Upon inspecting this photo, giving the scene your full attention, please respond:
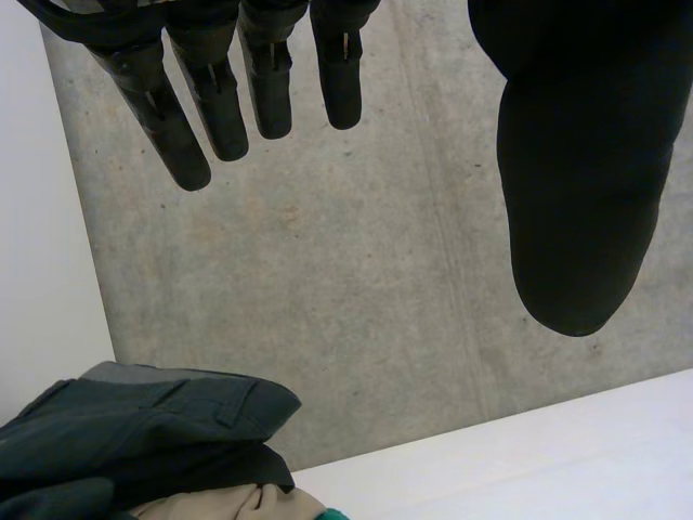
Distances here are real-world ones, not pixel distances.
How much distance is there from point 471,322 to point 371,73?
44.7 cm

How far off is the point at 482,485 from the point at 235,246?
49.4 centimetres

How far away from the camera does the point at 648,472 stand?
49.7cm

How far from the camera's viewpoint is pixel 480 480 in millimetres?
553

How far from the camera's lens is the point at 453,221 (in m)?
0.71

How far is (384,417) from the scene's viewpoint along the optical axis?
0.70m

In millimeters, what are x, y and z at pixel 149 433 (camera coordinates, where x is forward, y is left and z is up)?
(284, 133, -115)

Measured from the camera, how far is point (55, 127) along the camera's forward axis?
0.64m

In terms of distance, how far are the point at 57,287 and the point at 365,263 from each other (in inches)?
17.12

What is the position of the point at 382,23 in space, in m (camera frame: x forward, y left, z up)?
(0.702, -0.059, 0.400)

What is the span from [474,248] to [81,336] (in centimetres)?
60.7

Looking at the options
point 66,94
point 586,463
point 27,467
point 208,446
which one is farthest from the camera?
point 66,94

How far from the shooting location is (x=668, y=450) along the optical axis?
53.2 cm

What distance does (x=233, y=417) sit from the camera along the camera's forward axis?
33.4cm

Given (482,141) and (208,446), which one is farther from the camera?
(482,141)

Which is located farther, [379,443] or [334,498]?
[379,443]

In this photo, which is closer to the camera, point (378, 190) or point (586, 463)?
point (586, 463)

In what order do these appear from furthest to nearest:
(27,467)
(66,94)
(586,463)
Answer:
(66,94), (586,463), (27,467)

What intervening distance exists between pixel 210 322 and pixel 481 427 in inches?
18.71

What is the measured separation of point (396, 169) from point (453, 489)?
47.9 centimetres

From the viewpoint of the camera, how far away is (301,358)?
0.69 meters

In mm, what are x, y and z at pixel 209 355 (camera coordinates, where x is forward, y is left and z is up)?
(684, 223, -149)

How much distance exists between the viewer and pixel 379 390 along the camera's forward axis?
703 millimetres
